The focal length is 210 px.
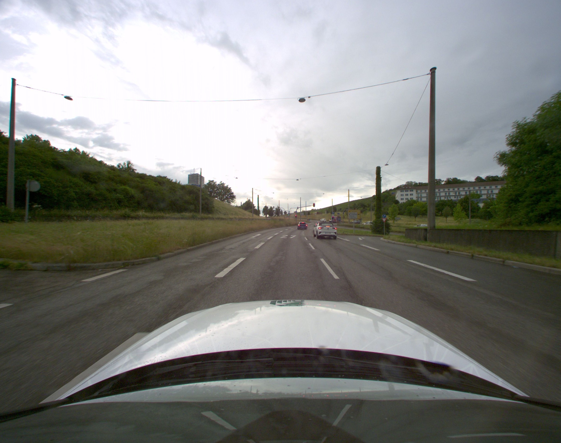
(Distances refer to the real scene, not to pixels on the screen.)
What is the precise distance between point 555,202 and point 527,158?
3.23 meters

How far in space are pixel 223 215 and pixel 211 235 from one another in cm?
4412

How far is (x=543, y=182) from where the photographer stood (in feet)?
32.0

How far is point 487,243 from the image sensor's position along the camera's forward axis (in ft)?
32.9

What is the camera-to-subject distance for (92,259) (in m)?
6.90

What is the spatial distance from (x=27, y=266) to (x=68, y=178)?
79.5 feet

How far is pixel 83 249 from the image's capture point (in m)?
7.24

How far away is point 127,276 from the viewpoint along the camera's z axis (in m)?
5.87

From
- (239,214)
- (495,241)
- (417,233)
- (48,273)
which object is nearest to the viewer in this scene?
(48,273)

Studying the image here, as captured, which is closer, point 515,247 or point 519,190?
point 515,247

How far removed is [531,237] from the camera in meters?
8.26

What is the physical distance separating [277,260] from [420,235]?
40.4 ft

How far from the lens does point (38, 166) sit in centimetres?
2067

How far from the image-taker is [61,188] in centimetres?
2058

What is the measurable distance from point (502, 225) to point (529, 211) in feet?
3.88

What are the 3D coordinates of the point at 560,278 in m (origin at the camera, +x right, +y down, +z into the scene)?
(7.64, 1.59, 5.81)

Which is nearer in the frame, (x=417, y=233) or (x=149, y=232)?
(x=149, y=232)

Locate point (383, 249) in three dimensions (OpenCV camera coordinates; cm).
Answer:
(543, 161, 1151)

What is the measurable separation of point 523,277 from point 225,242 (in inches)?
564

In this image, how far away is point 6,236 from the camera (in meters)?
7.66

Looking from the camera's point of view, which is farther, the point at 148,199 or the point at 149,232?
the point at 148,199

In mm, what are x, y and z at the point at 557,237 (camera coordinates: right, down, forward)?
(9688, 607, 7443)

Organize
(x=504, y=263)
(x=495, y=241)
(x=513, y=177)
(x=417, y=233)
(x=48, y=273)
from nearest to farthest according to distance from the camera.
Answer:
(x=48, y=273), (x=504, y=263), (x=495, y=241), (x=513, y=177), (x=417, y=233)
